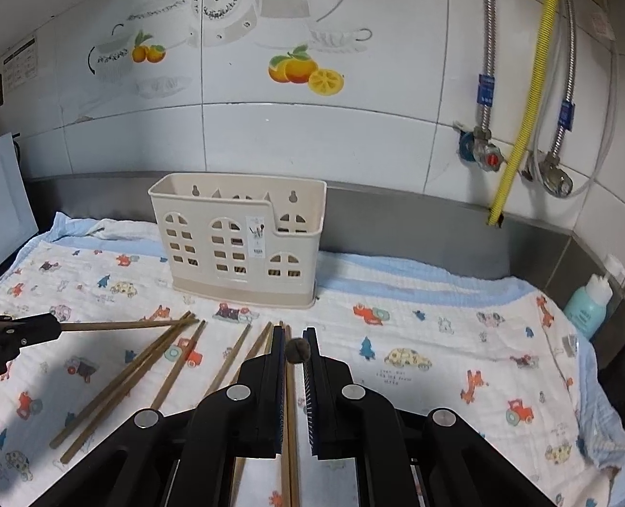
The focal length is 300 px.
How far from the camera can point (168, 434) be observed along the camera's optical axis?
63mm

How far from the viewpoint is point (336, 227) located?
0.431 meters

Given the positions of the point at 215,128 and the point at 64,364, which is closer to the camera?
the point at 64,364

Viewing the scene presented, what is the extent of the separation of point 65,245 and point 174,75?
0.381m

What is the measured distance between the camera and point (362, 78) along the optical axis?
0.334 m

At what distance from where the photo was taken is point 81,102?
36.4 cm

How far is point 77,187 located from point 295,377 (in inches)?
21.10

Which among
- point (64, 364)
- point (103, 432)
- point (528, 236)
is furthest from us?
point (528, 236)

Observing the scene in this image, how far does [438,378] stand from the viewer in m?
0.282

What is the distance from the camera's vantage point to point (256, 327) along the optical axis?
32.7cm

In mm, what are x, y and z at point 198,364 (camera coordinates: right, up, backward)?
(-118, -117, -278)

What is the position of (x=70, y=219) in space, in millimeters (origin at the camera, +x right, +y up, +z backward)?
(-504, 77, -464)

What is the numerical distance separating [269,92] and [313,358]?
0.368 metres

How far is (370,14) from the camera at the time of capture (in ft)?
0.920

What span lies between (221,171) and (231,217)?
6.96 inches

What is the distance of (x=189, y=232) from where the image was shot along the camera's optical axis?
12.13 inches

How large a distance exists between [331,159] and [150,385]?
364 mm

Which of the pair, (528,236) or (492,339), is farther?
(528,236)

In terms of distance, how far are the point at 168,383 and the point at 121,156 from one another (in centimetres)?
40.3

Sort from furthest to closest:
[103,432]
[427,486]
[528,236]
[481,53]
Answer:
[528,236] > [481,53] > [103,432] > [427,486]

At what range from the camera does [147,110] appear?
37.7cm

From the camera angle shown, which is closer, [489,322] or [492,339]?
[492,339]

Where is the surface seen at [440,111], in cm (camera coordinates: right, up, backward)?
(17.6, 19.2, -34.1)
